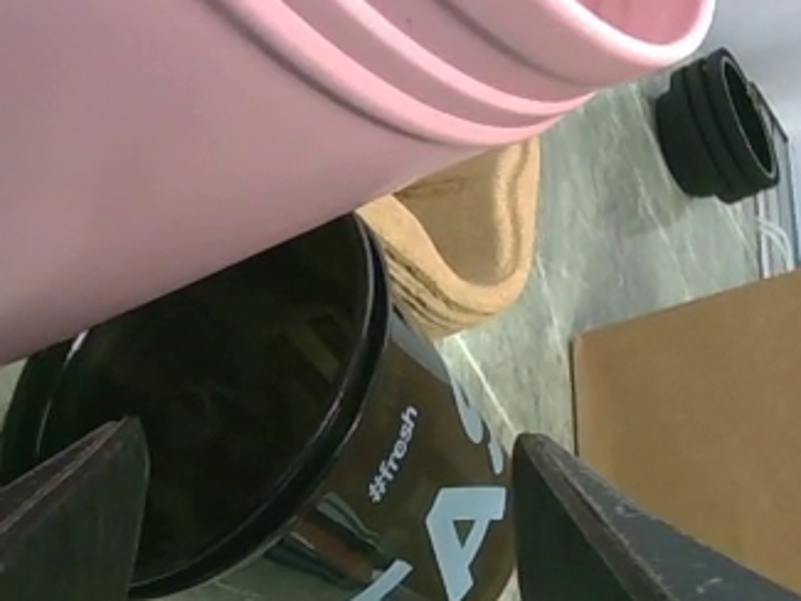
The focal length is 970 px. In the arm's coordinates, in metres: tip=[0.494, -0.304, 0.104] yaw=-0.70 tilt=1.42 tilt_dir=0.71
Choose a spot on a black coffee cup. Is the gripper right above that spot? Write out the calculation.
Black coffee cup: pixel (326, 474)
Going straight down, the gripper lands at: (275, 469)
Gap right in the image ≈ 0.008 m
Gap up in the image ≈ 0.000 m
Image right, in the arm's axes = (cos(yaw), sin(yaw)) = (cos(-0.70), sin(-0.70)) = (0.765, -0.644)
Image up, in the arm's axes = (-sin(yaw), cos(yaw)) = (0.644, 0.765)
Move = gap right × image right + gap up × image up = 0.008 × (0.765, -0.644) + 0.000 × (0.644, 0.765) = (0.006, -0.005) m
Goal = tip + move = (0.494, -0.304) + (0.006, -0.005) = (0.500, -0.309) m
Length of the move = √(0.006² + (-0.005)²) = 0.008 m
Lined up (within 0.02 m)? 0.008 < 0.02, so yes
